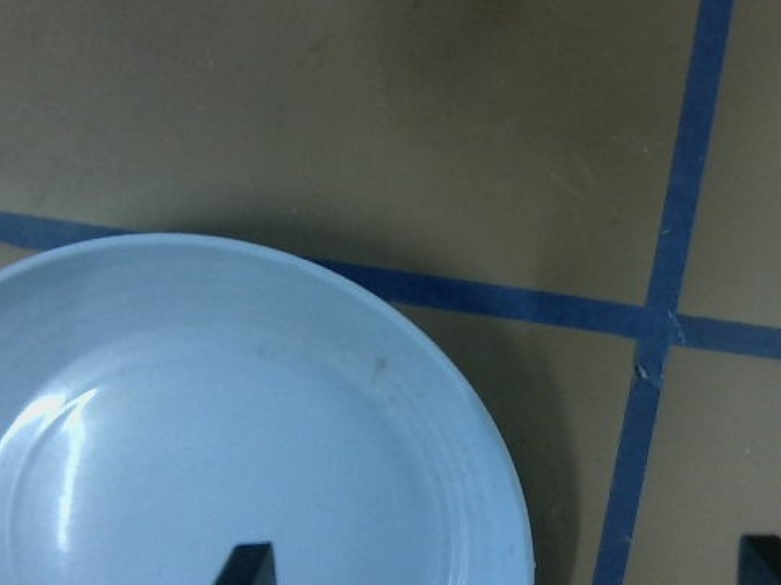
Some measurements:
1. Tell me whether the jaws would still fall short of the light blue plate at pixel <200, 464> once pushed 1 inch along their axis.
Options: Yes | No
Yes
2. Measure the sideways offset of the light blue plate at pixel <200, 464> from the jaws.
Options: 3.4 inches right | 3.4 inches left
3.4 inches left
